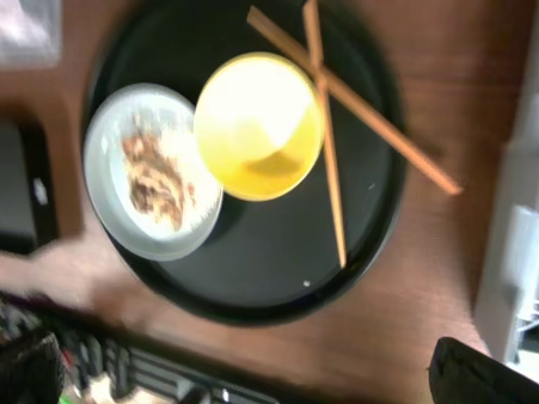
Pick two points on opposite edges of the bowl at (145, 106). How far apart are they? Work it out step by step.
True size ≈ 19.6 cm
Edge pixels: (119, 90), (178, 257)
Size in pixels = √((178 - 119)² + (257 - 90)²) = 177 px
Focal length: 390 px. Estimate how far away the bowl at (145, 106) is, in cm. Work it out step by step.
Depth = focal length · true size / size in pixels = 390 · 19.6 / 177 = 43.2 cm
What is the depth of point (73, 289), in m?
0.56
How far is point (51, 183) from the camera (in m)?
0.53
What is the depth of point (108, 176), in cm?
46.5
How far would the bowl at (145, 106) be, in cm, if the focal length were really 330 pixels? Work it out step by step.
Depth = focal length · true size / size in pixels = 330 · 19.6 / 177 = 36.5 cm
